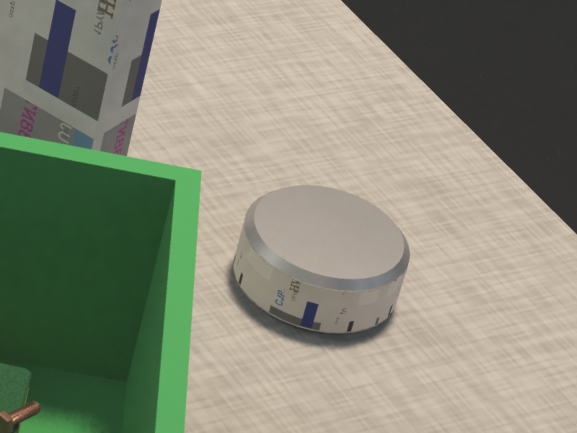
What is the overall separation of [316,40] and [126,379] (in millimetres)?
359

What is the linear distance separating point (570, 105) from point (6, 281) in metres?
1.822

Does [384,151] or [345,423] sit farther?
[384,151]

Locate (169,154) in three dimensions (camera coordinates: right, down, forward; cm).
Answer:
(-6.3, -3.3, 130.9)

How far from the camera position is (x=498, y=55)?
9.587 ft

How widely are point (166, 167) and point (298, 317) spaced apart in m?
0.150

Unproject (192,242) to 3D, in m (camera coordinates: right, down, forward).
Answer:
(-0.041, 0.011, 1.042)

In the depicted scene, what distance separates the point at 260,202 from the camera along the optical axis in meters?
1.229

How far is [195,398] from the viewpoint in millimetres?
1149

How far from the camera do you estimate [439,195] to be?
1335 millimetres

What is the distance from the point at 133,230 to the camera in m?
1.093

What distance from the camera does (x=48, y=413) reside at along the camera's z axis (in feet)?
3.649

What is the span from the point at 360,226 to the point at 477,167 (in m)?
0.155

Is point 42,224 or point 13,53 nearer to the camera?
point 42,224

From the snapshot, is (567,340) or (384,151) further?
(384,151)

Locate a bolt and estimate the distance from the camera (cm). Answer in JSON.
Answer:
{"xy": [17, 416], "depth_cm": 104.2}

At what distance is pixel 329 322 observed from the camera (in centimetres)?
120.2

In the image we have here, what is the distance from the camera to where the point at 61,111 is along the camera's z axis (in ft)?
3.971
